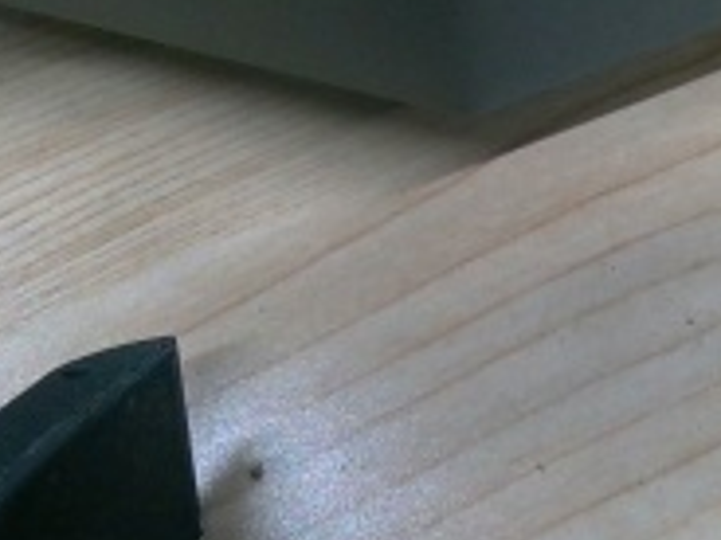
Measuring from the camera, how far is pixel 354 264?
0.534 ft

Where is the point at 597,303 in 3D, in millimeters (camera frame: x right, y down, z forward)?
(43, 6, 152)

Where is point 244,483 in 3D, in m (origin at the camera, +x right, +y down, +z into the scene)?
(-0.019, 0.035, 0.143)

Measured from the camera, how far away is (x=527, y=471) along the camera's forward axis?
0.447 feet

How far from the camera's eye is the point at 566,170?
0.554 feet

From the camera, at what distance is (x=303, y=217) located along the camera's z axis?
170 millimetres

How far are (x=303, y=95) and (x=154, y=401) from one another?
107 millimetres

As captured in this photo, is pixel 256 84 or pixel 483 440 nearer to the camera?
pixel 483 440

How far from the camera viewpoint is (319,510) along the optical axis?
5.47 inches

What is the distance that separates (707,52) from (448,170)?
0.217ft

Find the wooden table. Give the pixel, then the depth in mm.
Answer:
[644, 350], 145 mm

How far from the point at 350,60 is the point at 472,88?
0.87 inches

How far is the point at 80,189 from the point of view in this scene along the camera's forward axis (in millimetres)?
182

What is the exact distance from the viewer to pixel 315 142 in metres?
0.181

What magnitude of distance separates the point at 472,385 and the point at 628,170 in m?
0.057

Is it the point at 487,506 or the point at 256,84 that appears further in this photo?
the point at 256,84

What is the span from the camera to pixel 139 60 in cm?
19.9

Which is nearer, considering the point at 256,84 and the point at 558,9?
the point at 558,9
